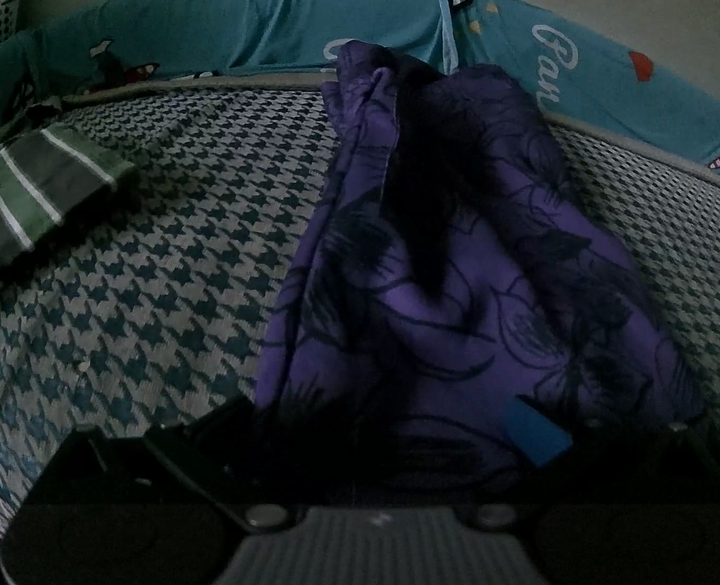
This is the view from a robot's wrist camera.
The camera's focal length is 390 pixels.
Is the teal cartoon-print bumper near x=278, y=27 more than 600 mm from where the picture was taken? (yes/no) No
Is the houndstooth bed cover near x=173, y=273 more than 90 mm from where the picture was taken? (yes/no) Yes
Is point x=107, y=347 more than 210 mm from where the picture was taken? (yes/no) No
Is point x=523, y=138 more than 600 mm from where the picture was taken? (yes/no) No
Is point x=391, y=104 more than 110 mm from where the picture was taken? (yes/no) Yes
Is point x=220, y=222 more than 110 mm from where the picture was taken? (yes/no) Yes
